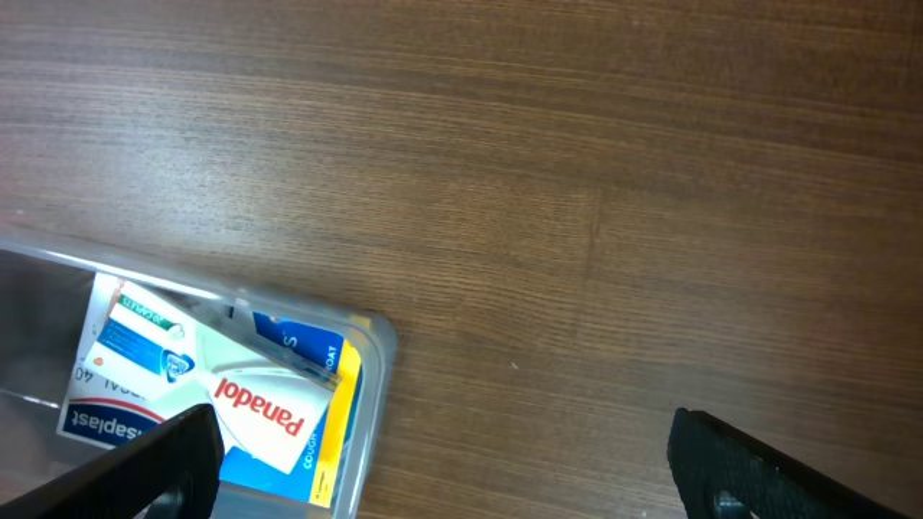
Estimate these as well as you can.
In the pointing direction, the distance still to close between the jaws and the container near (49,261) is 20.7 centimeters.
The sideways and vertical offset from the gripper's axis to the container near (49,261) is 27.5 centimeters to the left and 6.0 centimeters down.
